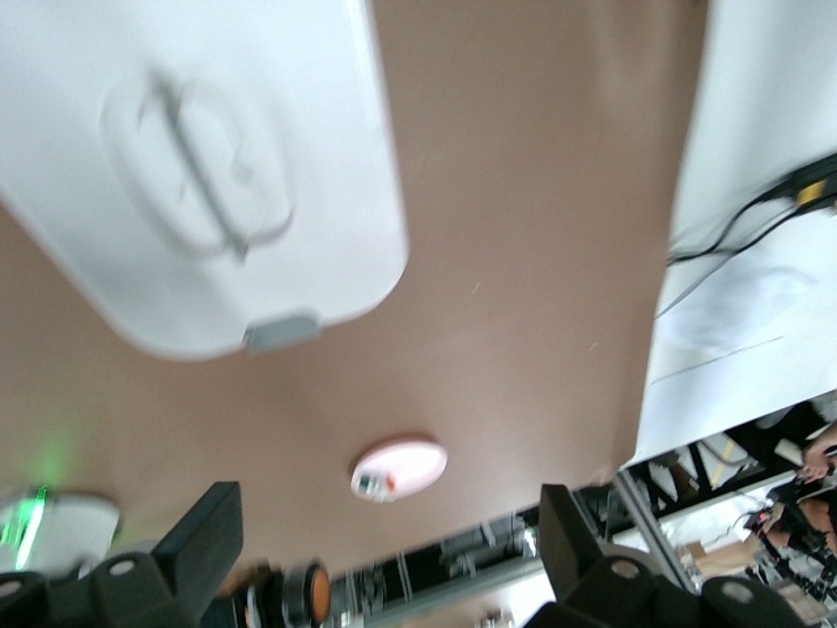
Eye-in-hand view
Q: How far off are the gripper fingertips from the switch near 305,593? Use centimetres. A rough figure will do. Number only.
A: 18
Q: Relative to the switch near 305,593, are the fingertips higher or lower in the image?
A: higher
